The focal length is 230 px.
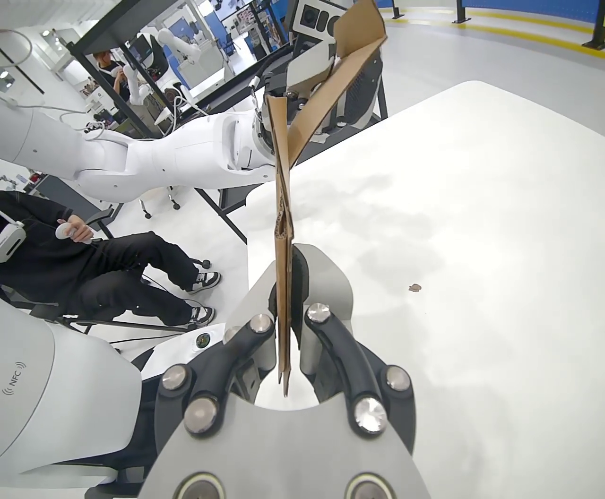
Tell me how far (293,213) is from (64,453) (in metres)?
0.499

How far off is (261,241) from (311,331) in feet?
1.288

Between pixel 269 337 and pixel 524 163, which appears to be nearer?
pixel 269 337

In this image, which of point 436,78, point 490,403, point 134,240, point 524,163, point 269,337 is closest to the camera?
point 269,337

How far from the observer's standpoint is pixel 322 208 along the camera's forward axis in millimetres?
442

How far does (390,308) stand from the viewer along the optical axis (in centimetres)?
28.5

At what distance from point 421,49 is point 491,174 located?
2.220 m

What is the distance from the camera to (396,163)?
42.6 cm

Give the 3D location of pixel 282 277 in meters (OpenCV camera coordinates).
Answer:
(-0.005, 0.014, 0.092)

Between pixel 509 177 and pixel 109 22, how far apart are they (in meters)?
0.942

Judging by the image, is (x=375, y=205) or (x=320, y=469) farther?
(x=375, y=205)

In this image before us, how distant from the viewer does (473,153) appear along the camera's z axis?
36.4 centimetres

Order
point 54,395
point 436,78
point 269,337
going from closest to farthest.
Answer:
1. point 269,337
2. point 54,395
3. point 436,78

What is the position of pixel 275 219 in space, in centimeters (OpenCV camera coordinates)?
(-4.2, -4.8, 48.4)

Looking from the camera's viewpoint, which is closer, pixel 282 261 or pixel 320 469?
pixel 320 469

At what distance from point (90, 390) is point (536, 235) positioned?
639 millimetres

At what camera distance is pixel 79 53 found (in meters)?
0.547

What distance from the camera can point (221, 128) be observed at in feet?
1.159

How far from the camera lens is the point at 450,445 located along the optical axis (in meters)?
0.190

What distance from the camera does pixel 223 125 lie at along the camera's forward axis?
0.354 metres

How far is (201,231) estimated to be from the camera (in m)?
1.538

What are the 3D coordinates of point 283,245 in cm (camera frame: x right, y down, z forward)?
(-0.5, 0.1, 8.8)

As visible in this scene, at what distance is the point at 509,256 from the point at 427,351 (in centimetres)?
15.3
